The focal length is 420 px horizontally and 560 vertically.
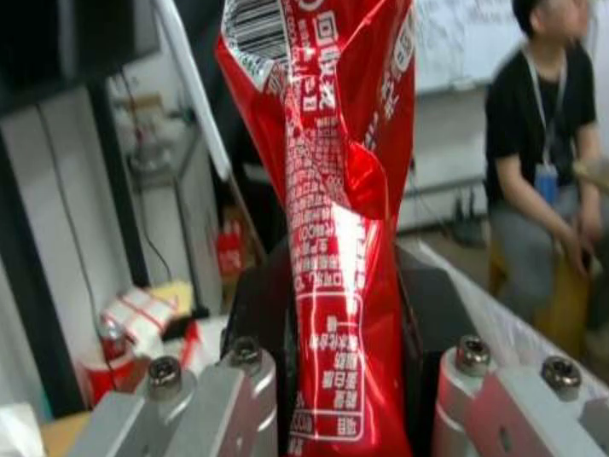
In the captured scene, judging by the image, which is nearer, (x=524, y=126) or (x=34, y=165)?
(x=34, y=165)

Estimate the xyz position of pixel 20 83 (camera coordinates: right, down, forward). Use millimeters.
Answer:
(-389, -150, 570)

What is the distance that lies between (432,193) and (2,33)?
2.53 metres

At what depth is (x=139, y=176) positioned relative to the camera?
1.57m

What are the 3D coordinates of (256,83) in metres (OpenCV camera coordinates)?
(-0.012, -0.028, 0.108)

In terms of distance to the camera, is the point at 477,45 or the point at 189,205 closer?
the point at 189,205

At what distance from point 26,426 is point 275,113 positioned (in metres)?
0.59

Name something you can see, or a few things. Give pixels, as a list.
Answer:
- crushed red drink can (316, 111)

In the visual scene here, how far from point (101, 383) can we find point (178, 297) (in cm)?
29.3

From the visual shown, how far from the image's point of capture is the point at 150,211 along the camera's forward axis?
5.154 feet

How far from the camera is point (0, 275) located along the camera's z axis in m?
0.70

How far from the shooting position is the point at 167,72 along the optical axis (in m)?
2.25

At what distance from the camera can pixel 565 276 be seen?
1607 mm

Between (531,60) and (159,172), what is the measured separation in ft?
4.85

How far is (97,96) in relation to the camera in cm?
107.7

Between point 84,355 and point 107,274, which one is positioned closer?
point 84,355

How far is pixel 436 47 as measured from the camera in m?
2.28

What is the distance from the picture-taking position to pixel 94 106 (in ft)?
3.55
